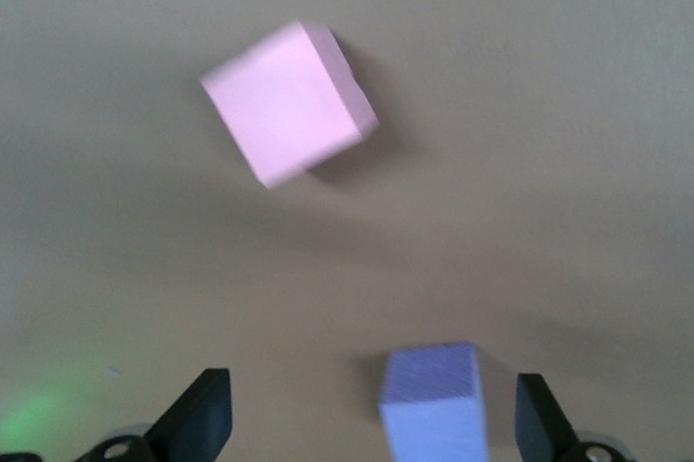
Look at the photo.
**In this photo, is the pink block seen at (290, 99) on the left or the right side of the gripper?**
left

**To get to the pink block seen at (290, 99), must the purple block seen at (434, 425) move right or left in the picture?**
left

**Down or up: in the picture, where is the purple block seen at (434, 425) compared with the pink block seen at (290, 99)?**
down

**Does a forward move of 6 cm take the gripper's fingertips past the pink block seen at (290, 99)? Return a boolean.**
False

